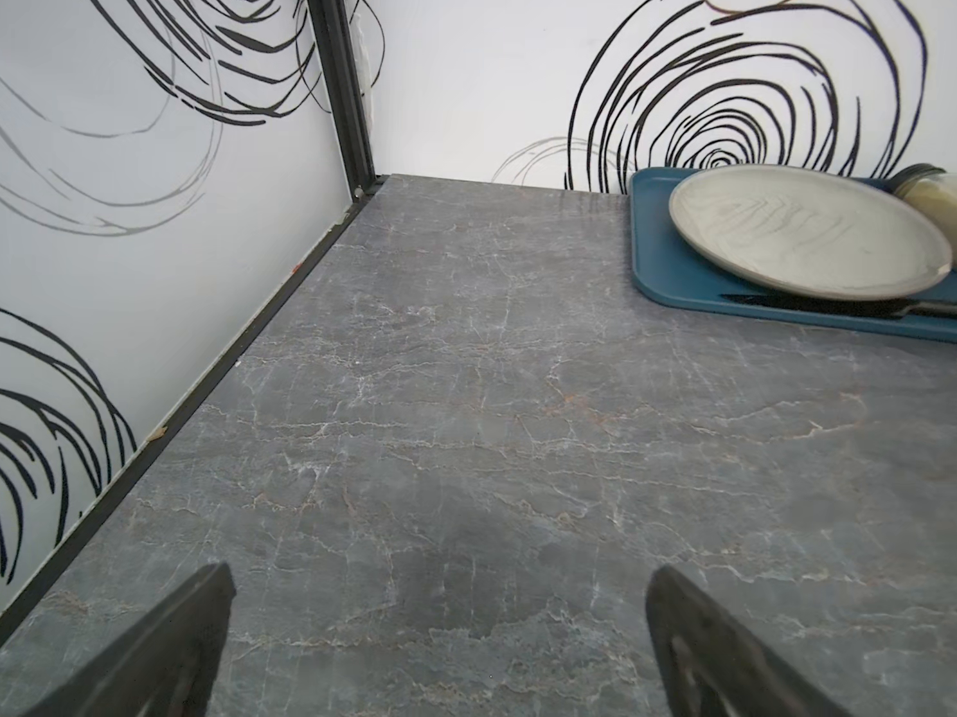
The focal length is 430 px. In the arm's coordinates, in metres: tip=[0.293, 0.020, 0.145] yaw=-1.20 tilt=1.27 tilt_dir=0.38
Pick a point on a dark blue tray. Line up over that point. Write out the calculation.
Dark blue tray: at (676, 276)
Where the gripper would land: (456, 698)
Offset right in the image ≈ 0.198 m
Offset up in the image ≈ 0.264 m
Image right, in the arm's axes = (cos(yaw), sin(yaw)) = (cos(-1.20), sin(-1.20)) = (0.362, -0.932)
Image up, in the arm's axes = (-sin(yaw), cos(yaw)) = (0.932, 0.362)
Move = offset right * image right + offset up * image up = 0.198 * (0.362, -0.932) + 0.264 * (0.932, 0.362) = (0.318, -0.089) m
New position = tip + move = (0.293, 0.020) + (0.318, -0.089) = (0.611, -0.069) m
Length of the move = sqrt(0.318^2 + (-0.089)^2) = 0.330 m
Already lined up (within 0.02 m)? 0.330 >= 0.02, so no
